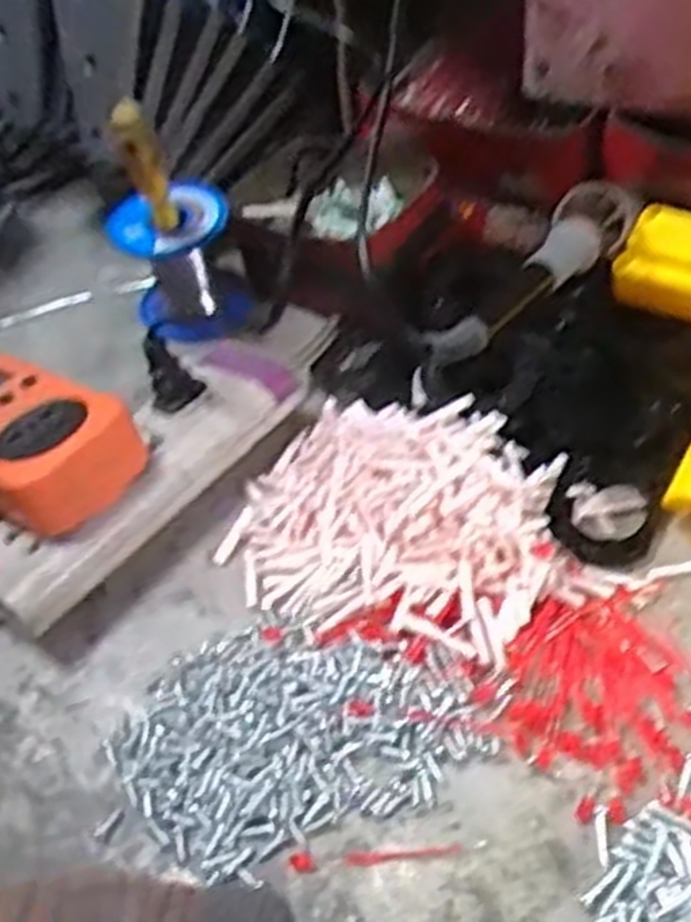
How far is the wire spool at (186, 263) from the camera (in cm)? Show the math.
Edges: (172, 182), (217, 339)
Physical size ≈ 9.2 cm
Apparent size = √((217 − 172)² + (339 − 182)²) = 163 px
Focal length ≈ 980 px
Depth = focal length × physical size ÷ apparent size = 980 × 9.2 ÷ 163 = 55.3 cm
